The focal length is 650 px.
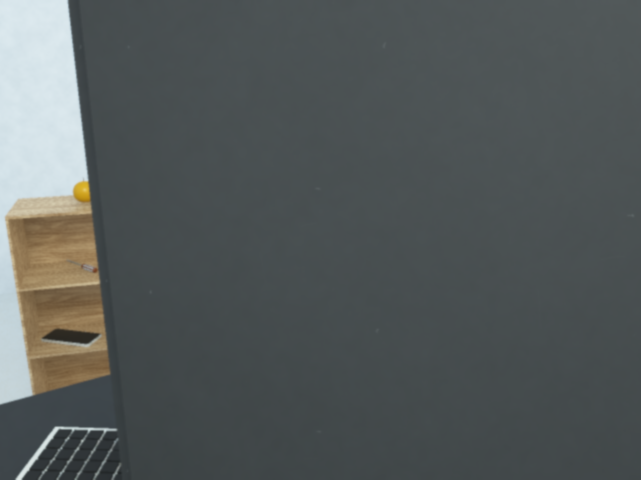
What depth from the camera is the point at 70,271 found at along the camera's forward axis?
5.883 feet

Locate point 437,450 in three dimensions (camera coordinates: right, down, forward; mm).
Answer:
(42, 76, 236)

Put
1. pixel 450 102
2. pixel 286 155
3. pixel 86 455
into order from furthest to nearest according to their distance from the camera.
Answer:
pixel 86 455 > pixel 286 155 > pixel 450 102

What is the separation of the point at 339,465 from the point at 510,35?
0.553 feet

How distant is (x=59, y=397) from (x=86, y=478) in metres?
0.21

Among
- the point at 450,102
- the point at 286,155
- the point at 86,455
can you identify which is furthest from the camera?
the point at 86,455

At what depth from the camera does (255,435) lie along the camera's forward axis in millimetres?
266

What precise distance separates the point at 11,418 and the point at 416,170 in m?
0.76

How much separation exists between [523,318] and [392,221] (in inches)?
2.05

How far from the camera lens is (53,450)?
27.76 inches

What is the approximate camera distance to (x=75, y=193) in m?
1.71

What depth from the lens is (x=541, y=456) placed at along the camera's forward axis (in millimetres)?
221

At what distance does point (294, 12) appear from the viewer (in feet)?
0.69

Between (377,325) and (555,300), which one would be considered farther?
(377,325)

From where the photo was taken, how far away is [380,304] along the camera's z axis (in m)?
0.23

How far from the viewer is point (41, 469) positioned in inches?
26.56

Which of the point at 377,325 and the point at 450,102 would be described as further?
the point at 377,325

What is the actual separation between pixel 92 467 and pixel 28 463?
0.07m

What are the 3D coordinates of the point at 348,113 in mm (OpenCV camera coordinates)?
(9, -41, 212)

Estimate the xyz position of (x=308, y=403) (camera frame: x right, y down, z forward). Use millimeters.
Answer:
(-4, 64, 252)

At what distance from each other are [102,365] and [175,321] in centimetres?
187.2

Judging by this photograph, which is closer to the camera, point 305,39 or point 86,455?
point 305,39

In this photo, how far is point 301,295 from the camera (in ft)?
0.78
